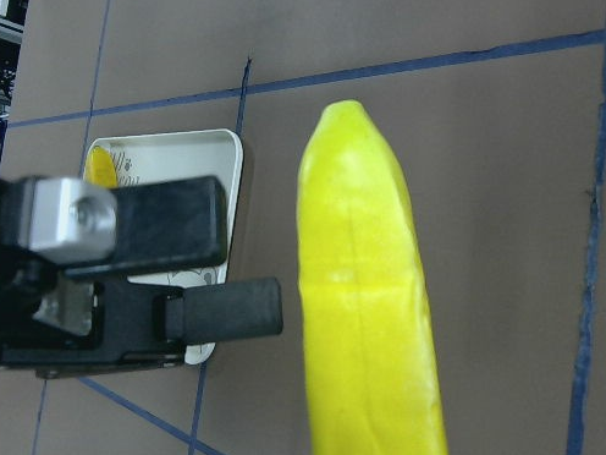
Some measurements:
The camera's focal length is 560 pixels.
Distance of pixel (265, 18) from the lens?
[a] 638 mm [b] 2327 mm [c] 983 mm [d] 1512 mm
[a]

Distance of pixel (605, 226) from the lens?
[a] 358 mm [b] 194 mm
[a]

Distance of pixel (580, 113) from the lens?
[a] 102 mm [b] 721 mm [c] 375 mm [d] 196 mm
[c]

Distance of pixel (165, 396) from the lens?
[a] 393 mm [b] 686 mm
[b]

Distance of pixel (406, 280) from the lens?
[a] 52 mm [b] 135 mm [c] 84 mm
[b]

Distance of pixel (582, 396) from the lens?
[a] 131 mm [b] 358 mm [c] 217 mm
[b]

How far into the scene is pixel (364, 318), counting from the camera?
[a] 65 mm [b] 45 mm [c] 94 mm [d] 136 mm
[d]

